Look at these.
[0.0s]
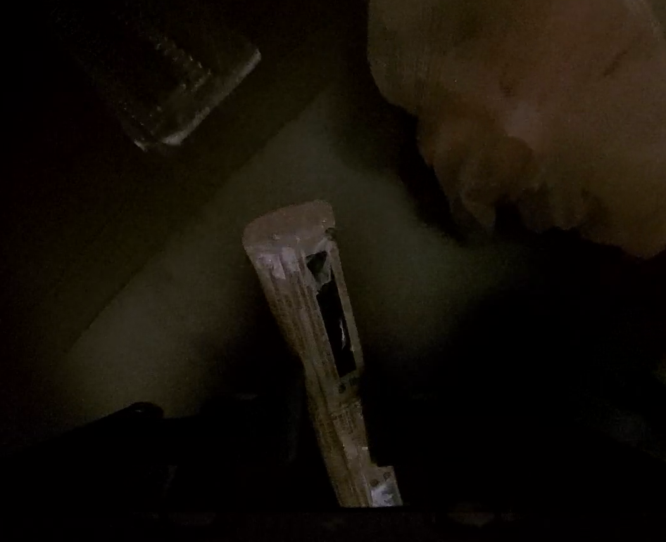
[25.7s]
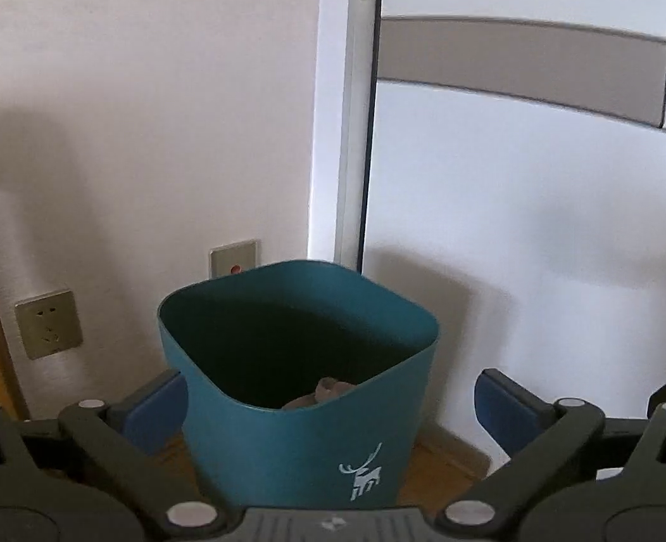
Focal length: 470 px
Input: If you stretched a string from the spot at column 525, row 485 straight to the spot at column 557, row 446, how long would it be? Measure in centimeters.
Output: ~1.5 centimeters
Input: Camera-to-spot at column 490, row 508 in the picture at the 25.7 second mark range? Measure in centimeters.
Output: ~6.1 centimeters
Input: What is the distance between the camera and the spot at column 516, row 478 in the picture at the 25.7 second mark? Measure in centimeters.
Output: ~6.9 centimeters
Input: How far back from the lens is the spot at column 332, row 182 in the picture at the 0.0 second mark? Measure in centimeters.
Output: ~21.0 centimeters
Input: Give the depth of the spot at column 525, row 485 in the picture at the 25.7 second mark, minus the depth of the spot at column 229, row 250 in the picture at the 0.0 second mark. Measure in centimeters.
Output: -14.2 centimeters
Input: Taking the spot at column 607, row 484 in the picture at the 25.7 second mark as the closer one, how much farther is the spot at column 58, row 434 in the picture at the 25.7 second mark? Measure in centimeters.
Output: ~2.4 centimeters
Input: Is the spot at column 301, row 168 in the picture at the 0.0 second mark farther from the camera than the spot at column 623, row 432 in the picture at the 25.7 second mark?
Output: yes
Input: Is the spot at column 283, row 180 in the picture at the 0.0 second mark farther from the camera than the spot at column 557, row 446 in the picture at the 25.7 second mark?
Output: yes
